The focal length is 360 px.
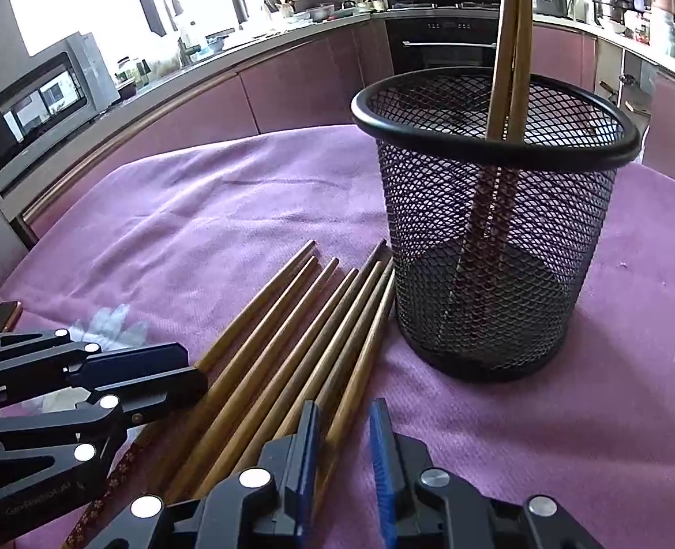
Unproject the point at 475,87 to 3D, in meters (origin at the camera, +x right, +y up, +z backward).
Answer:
(0.052, 0.075, -0.118)

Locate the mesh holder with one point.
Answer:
[488, 227]

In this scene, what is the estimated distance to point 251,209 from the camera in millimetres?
247

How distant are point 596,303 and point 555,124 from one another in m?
0.085

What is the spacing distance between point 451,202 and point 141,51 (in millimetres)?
1565

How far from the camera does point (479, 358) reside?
118mm

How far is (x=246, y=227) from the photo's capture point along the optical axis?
0.232 metres

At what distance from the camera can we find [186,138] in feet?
2.453

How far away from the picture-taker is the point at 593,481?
0.082 meters

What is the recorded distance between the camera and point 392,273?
170 millimetres

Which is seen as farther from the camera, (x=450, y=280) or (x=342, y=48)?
(x=342, y=48)

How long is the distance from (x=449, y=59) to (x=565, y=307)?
85.62 inches

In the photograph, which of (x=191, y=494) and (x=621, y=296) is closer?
(x=191, y=494)

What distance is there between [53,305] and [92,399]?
0.202 meters

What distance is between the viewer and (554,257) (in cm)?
8.4

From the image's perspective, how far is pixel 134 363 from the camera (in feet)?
0.448

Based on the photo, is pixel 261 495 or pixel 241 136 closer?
pixel 261 495

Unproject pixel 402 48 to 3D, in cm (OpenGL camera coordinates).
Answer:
(37.8, 137.5, -178.9)
